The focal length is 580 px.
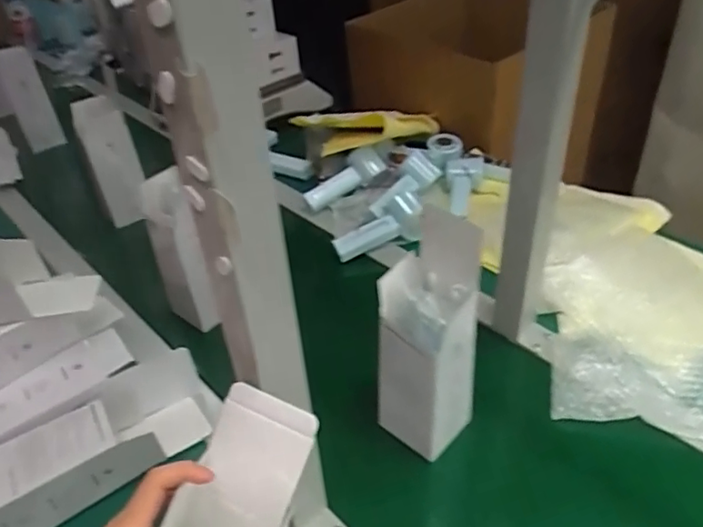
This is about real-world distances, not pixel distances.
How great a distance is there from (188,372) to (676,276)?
62.7 centimetres

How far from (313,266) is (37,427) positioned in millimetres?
487

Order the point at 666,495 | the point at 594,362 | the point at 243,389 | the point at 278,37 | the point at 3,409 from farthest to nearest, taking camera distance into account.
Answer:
the point at 278,37 > the point at 666,495 > the point at 594,362 > the point at 3,409 > the point at 243,389

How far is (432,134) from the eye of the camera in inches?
42.62

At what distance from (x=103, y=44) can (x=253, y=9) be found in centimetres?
54.3

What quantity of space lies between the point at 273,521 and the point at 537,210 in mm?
390

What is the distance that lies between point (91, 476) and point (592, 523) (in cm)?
72.1

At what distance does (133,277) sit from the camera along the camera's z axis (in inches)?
44.97

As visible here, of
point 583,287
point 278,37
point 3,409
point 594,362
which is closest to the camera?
point 3,409

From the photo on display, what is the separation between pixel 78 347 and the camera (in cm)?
61.7

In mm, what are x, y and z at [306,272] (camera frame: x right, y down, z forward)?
(-76, 14, 963)

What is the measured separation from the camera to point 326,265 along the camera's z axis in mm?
944

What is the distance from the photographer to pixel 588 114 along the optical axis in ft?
4.40

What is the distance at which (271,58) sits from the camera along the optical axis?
1.14m

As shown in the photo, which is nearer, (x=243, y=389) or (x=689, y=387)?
(x=243, y=389)

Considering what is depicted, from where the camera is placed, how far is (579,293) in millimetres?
736

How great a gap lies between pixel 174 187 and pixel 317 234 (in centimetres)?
30.7

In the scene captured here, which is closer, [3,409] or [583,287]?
[3,409]

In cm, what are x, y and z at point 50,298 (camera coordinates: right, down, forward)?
(-31.7, 3.7, 60.8)

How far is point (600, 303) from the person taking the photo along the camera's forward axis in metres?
0.73

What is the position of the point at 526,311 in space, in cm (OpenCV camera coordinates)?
(21.6, 5.9, 71.7)

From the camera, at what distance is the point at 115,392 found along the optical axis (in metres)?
0.60

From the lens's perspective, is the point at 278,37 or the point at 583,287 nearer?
the point at 583,287
